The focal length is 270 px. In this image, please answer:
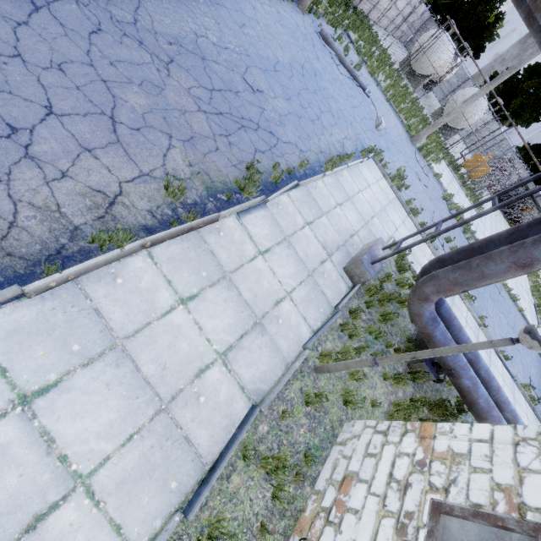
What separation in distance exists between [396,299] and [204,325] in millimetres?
5812

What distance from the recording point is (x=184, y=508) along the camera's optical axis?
3.21 metres

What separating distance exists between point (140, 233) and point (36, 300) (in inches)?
60.9

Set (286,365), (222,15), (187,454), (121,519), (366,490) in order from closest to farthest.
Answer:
(121,519)
(187,454)
(366,490)
(286,365)
(222,15)

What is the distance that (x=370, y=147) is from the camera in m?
11.6

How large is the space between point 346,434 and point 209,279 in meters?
3.74

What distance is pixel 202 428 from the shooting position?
3654 millimetres

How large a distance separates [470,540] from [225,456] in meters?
4.22

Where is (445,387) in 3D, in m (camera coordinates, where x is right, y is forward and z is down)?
(5.28, 8.18, 3.54)

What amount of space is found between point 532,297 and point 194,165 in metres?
31.2

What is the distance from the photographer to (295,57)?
1077 centimetres

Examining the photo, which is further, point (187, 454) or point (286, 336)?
point (286, 336)

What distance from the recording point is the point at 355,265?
6.89 metres

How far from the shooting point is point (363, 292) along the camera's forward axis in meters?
7.37

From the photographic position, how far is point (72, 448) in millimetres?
2822

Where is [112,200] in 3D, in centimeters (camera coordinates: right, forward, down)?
(-237, 407, -105)

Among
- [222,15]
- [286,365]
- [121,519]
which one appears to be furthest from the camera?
[222,15]

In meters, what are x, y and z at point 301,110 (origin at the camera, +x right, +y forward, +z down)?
(1.06, 9.27, -5.49)

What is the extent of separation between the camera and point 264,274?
539 centimetres

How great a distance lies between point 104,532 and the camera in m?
2.74

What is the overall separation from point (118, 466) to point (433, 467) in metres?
3.85

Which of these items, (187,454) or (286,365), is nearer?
(187,454)

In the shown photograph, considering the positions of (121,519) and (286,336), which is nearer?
(121,519)
